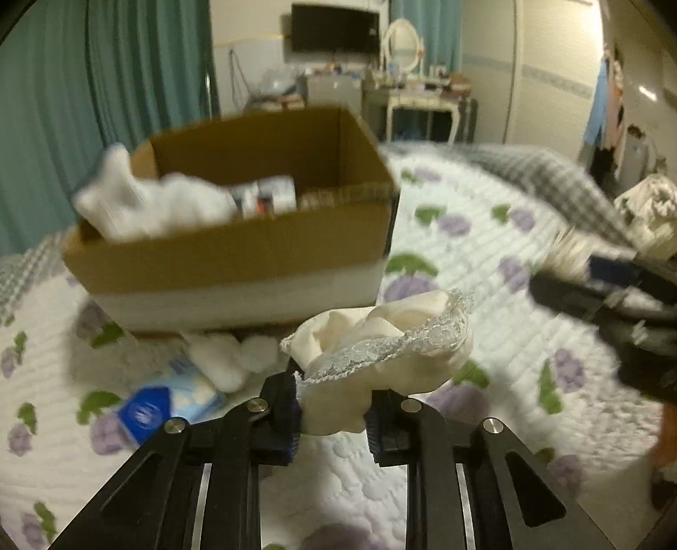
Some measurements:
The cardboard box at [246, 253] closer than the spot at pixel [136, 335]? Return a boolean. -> True
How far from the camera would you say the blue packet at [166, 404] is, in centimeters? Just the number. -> 13.9
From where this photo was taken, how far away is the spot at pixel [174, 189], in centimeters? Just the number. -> 14.9
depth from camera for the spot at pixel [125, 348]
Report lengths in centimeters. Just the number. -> 17.9
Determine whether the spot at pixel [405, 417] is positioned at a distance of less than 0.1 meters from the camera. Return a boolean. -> True
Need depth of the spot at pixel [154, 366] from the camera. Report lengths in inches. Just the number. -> 6.9
